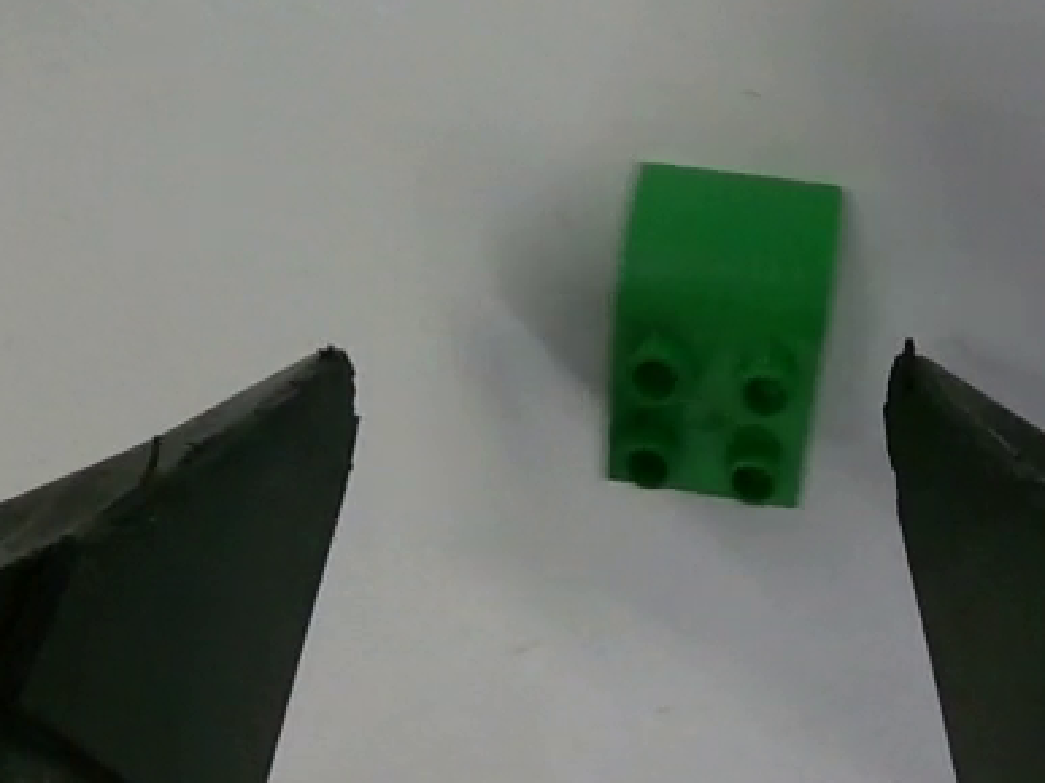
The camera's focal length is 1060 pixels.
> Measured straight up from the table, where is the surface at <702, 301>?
0.017m
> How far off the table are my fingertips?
0.026m
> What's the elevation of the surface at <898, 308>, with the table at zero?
0.000m
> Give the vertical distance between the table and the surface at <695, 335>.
0.018m
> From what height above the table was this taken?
0.148m
